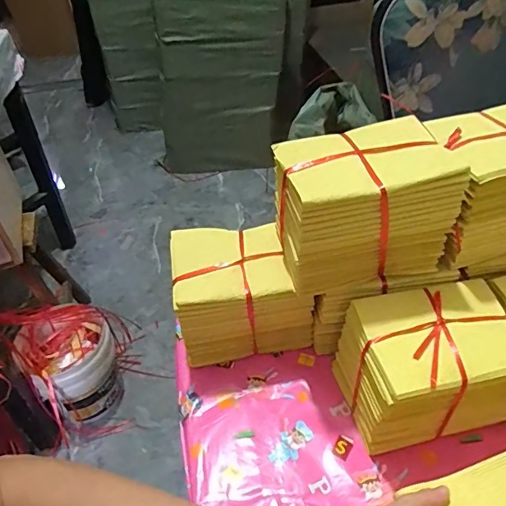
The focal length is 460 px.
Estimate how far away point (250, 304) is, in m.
0.535
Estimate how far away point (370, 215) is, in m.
0.453
